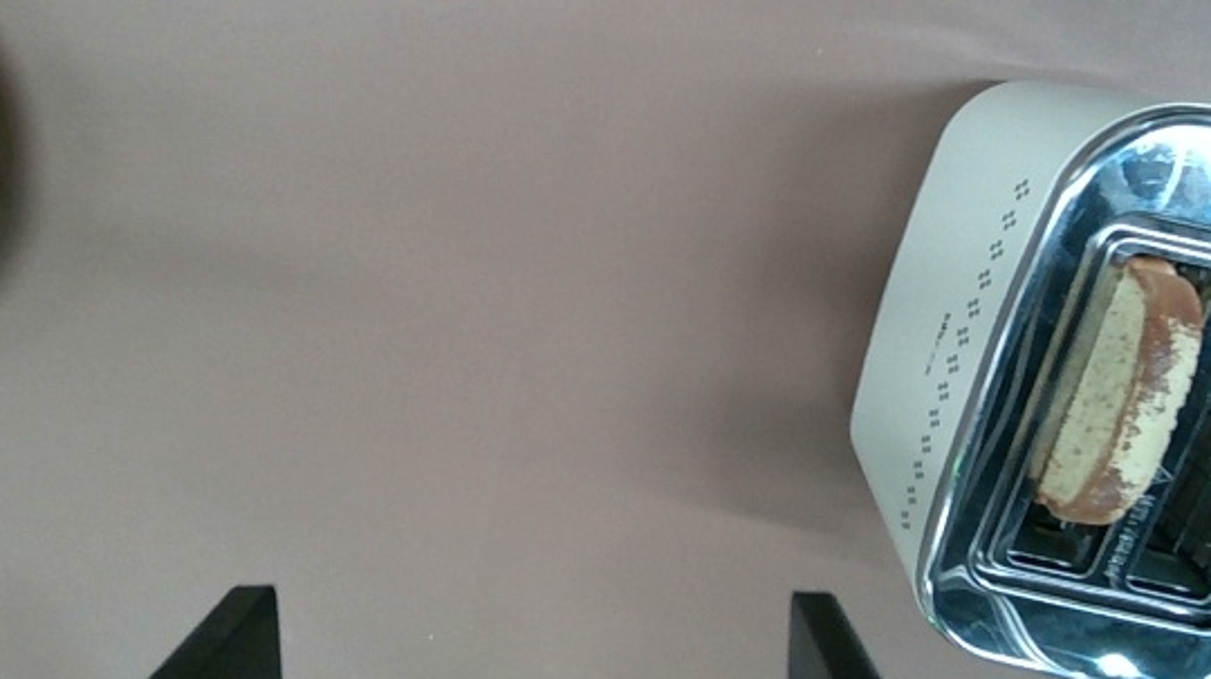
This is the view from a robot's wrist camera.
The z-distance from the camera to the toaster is 37.6 centimetres.
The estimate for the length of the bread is 10.4 centimetres.
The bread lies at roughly 31.3 centimetres from the camera.
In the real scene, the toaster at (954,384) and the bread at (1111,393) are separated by 7.1 centimetres, point to point.
